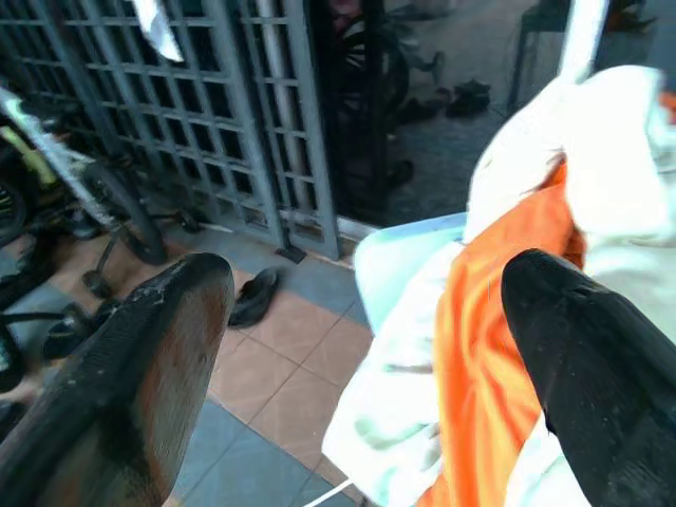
Estimate the camera's range to the surface at x=303, y=196. I need it in inches. Roughly is fine. Leave out the unit. 51
Tell me the distance between the surface at x=303, y=196 and the surface at x=474, y=182. I need it in inches. Roughly is fine. Leave out the unit. 37
Could you figure out which of the surface at x=512, y=395 and the surface at x=48, y=349 is farther away? surface at x=48, y=349
distance from camera to the surface at x=474, y=182 (inches)? Roughly is fine. Leave out the unit. 14
Give me the range from the camera to the surface at x=513, y=189. I need it in inches. Roughly is fine. Leave out the unit. 12
What's the straight distance from the surface at x=278, y=327 over to the surface at x=512, y=395 (inches)? Roughly is fine. Leave out the unit. 39
